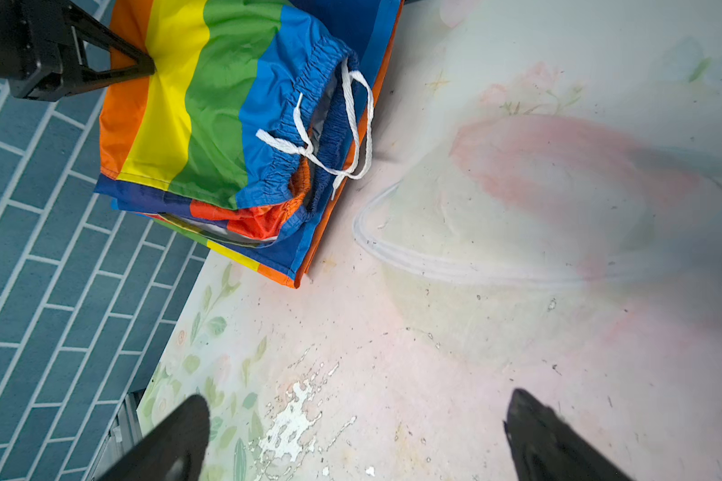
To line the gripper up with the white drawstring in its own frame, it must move 29 millimetres up.
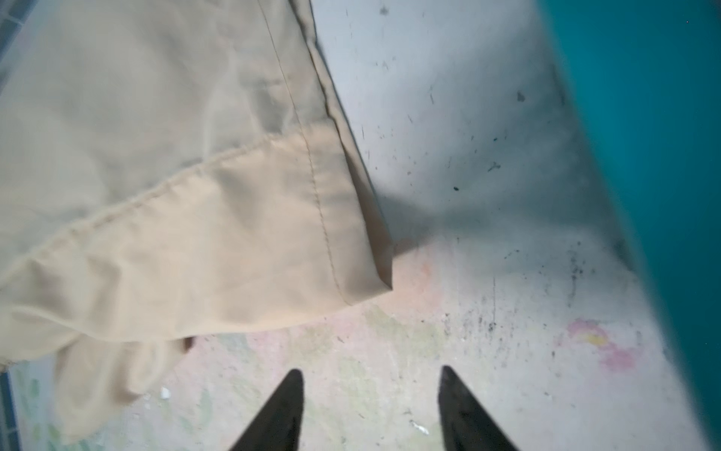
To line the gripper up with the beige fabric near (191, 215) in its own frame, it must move 31 millimetres up.
